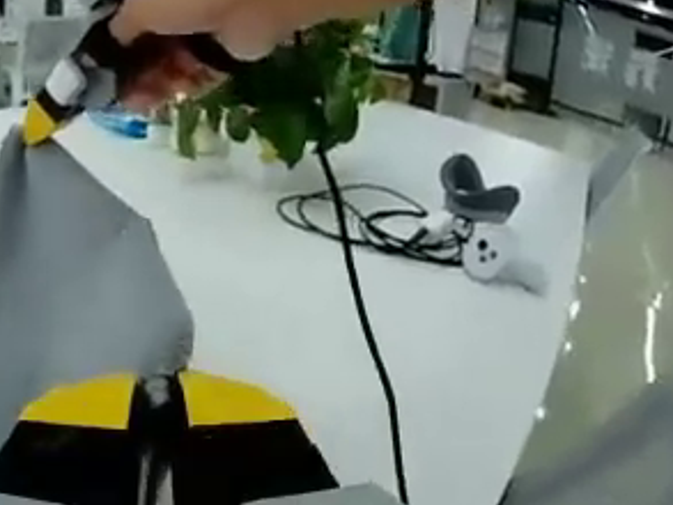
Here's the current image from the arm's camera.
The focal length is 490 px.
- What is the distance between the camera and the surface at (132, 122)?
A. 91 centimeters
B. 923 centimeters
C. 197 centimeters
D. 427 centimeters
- A
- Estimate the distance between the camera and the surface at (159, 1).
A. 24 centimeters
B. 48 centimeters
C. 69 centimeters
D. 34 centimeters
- A
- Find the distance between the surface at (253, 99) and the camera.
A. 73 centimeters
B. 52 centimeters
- A
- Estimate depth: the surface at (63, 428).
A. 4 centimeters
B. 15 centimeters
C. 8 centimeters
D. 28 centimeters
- C
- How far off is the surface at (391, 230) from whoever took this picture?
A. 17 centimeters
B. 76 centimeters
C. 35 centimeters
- B
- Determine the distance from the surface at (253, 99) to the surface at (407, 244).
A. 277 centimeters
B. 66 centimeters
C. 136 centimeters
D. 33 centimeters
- D
